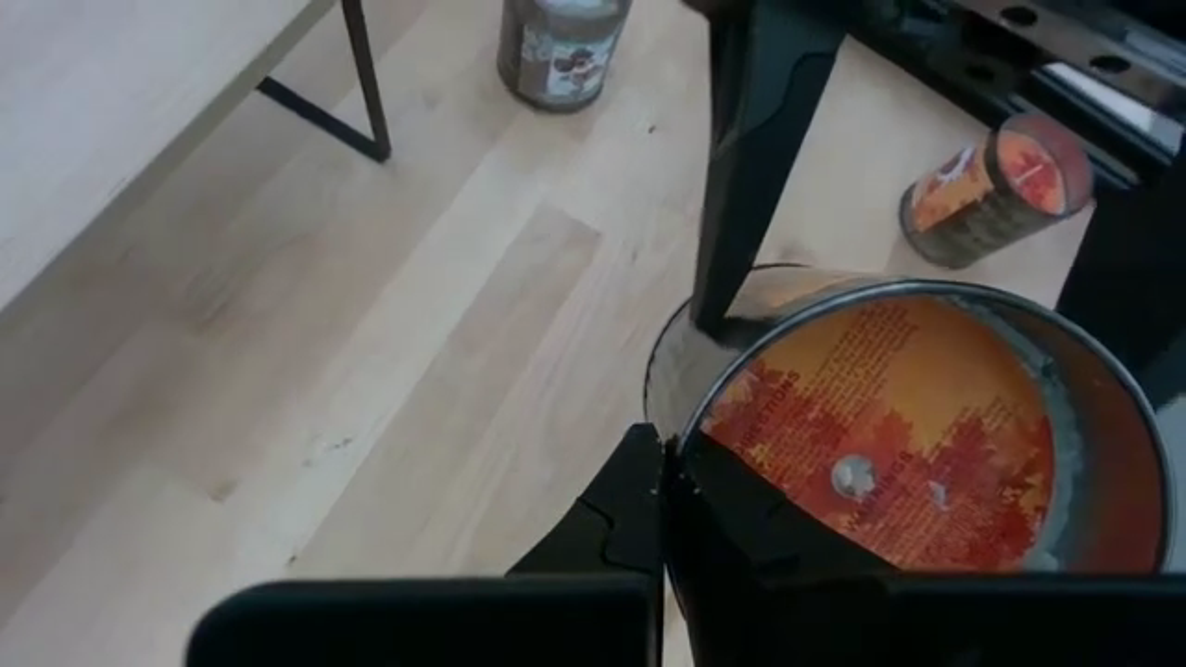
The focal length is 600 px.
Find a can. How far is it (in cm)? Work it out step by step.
Pixel: (1010, 186)
Endpoints: (971, 146), (1017, 239)
Span in pixels = sqrt((1017 - 971)^2 + (239 - 146)^2) = 104 px
Actual span: about 7.0 cm
Distance from the camera = focal length * actual span / span in pixels = 600 * 7.0 / 104 = 40.4 cm
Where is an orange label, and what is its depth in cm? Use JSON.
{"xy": [883, 415], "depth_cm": 11.4}
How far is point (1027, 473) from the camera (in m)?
0.109
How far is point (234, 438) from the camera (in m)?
0.316
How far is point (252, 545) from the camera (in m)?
0.305
